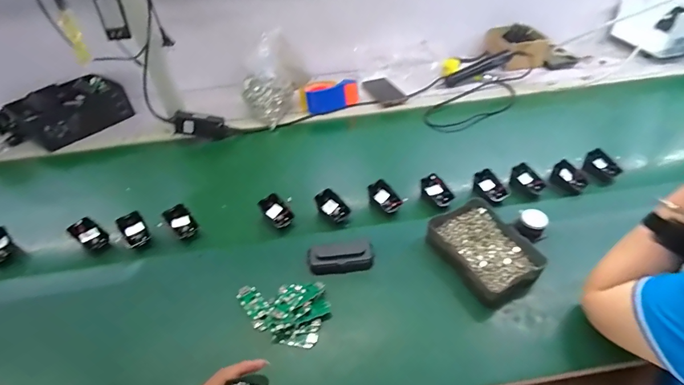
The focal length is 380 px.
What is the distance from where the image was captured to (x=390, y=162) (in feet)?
3.162

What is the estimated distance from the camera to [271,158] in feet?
3.099

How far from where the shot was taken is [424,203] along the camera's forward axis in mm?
746

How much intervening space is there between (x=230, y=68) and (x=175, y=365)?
881 millimetres

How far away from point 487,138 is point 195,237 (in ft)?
2.403

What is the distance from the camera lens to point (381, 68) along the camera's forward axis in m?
1.169

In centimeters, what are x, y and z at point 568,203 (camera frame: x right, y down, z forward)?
(43.2, 2.1, 71.8)

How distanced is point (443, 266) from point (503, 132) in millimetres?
512

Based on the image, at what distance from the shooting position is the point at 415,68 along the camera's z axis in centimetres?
116.4

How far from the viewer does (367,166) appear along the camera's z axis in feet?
3.153

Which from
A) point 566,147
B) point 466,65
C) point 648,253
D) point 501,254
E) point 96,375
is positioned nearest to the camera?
point 648,253

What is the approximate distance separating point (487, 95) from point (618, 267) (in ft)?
2.219

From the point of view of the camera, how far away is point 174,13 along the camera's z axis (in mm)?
1000

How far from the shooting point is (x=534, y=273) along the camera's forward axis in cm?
56.5

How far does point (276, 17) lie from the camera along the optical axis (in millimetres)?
1180

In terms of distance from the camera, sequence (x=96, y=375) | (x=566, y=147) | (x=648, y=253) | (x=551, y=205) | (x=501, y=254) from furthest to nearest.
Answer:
(x=566, y=147) → (x=96, y=375) → (x=551, y=205) → (x=501, y=254) → (x=648, y=253)

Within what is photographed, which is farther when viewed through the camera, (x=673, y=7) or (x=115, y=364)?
(x=673, y=7)

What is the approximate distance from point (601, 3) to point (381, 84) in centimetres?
73.3

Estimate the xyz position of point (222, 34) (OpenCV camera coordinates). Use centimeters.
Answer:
(-36.1, -47.6, 113.0)

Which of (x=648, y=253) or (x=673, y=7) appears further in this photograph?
(x=673, y=7)

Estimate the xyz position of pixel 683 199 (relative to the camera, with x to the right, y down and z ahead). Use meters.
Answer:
(0.409, 0.008, 0.449)

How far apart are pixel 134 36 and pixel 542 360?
0.982 metres

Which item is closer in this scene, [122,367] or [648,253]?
[648,253]
